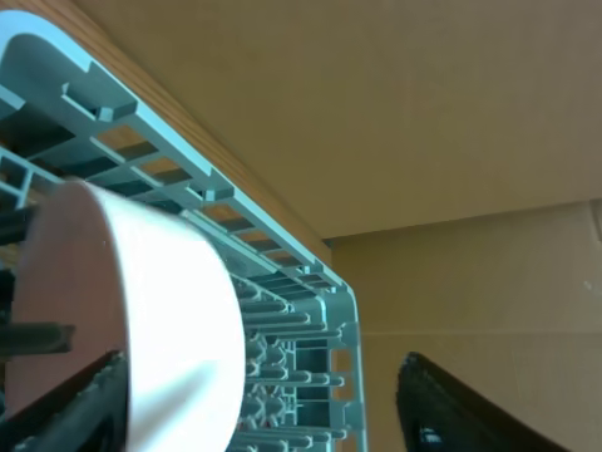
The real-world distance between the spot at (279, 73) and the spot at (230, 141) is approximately 13.1cm.
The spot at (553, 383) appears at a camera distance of 62.9cm.
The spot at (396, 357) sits 71.0cm from the camera.
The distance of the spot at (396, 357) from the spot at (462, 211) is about 26.6cm.
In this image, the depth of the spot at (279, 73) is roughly 38.2cm.
